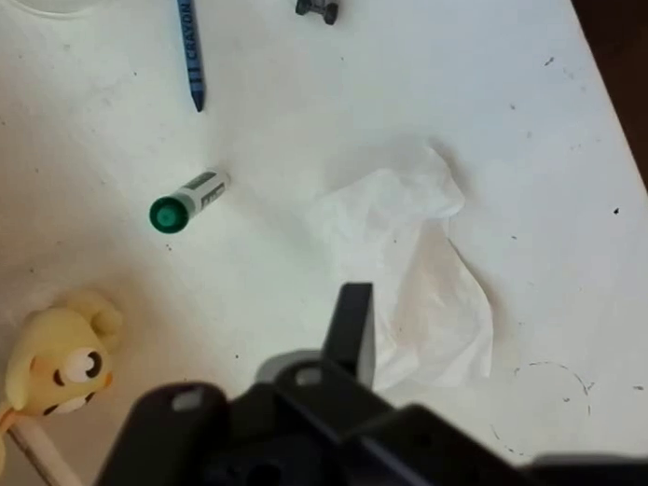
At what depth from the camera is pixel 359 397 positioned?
11.1 cm

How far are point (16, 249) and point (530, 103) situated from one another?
0.342m

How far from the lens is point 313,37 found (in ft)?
1.404

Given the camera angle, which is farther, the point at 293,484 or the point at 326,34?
the point at 326,34

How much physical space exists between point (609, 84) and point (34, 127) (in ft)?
3.603

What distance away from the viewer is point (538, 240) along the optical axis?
0.452 meters

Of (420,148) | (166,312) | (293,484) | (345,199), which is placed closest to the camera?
(293,484)

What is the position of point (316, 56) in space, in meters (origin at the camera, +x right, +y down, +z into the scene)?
(-0.004, -0.117, 0.430)

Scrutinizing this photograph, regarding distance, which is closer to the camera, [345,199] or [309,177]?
[345,199]

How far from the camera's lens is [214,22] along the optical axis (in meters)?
0.429

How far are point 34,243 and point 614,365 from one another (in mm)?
399

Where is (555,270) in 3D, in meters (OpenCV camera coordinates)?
(0.159, 0.019, 0.456)

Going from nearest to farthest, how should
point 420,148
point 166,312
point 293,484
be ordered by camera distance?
point 293,484, point 420,148, point 166,312

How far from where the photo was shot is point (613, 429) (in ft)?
1.583

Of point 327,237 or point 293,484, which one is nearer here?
point 293,484

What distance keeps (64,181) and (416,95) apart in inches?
8.92

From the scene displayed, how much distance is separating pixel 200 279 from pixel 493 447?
0.782 feet

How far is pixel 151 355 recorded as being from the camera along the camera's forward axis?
0.484 m

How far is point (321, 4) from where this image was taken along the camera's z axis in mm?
413

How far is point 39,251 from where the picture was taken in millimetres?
469

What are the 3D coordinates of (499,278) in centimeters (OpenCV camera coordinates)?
(12.0, 2.5, 45.9)

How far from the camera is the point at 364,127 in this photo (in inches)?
17.29

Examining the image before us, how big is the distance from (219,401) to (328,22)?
13.61 inches
